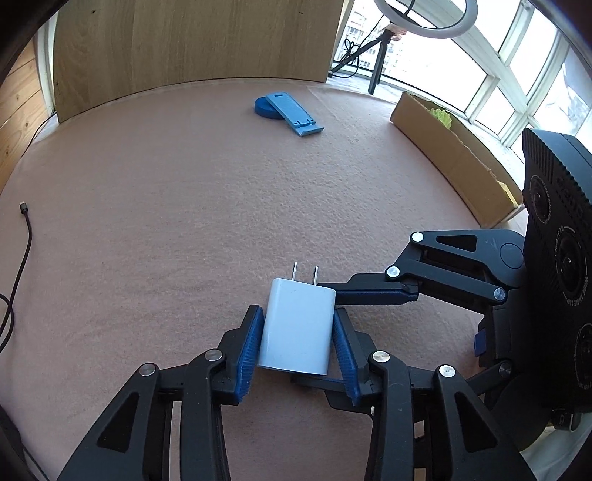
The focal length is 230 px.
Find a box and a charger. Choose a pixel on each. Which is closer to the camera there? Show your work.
Box: pixel (471, 169), depth ≈ 22.6 cm
Charger: pixel (299, 319), depth ≈ 10.9 cm
Depths: 10.9 < 22.6
Closer: charger
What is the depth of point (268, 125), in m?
0.23
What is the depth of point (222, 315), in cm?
12.3
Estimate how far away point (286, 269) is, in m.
0.15
